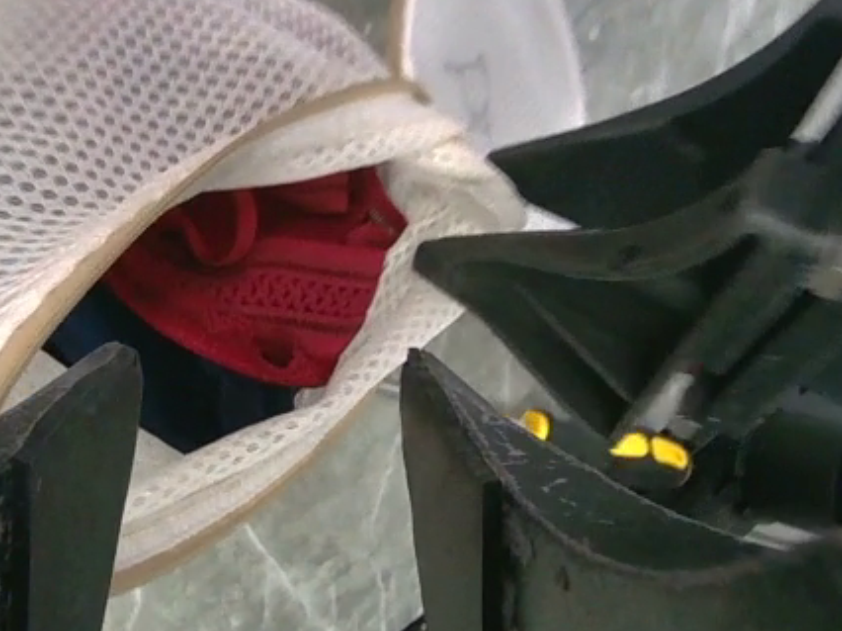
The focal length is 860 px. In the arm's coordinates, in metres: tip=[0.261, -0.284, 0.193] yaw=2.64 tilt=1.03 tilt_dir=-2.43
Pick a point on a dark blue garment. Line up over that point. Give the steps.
Dark blue garment: pixel (202, 402)
Where the gripper would land: (38, 330)
Offset right in the picture ~ 0.028 m
Offset up in the picture ~ -0.018 m
Picture right, in the arm's axes = (cos(yaw), sin(yaw)) = (cos(2.64), sin(2.64)) = (-0.877, 0.481)
Picture up, in the arm's axes = (-sin(yaw), cos(yaw)) = (-0.481, -0.877)
Move = offset right * picture right + offset up * picture up = 0.028 * (-0.877, 0.481) + (-0.018) * (-0.481, -0.877) = (-0.016, 0.029) m
New position = tip + move = (0.261, -0.284) + (-0.016, 0.029) = (0.245, -0.255) m
Length of the move = sqrt((-0.016)**2 + 0.029**2) = 0.033 m
Lined up to begin with (within 0.02 m)? 0.033 >= 0.02, so no
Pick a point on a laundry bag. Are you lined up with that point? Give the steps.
Laundry bag: pixel (115, 80)
Where the gripper would land: (38, 330)
Offset right in the picture ~ -0.006 m, ignoring height (the point only appears right of the landing spot because of the viewpoint)
Offset up in the picture ~ 0.065 m
Picture right, in the arm's axes = (cos(yaw), sin(yaw)) = (cos(2.64), sin(2.64)) = (-0.877, 0.481)
Picture up, in the arm's axes = (-sin(yaw), cos(yaw)) = (-0.481, -0.877)
Move = offset right * picture right + offset up * picture up = -0.006 * (-0.877, 0.481) + 0.065 * (-0.481, -0.877) = (-0.026, -0.060) m
New position = tip + move = (0.261, -0.284) + (-0.026, -0.060) = (0.235, -0.344) m
Length of the move = sqrt((-0.026)**2 + (-0.060)**2) = 0.065 m
Lined up (within 0.02 m)? 0.065 >= 0.02, so no
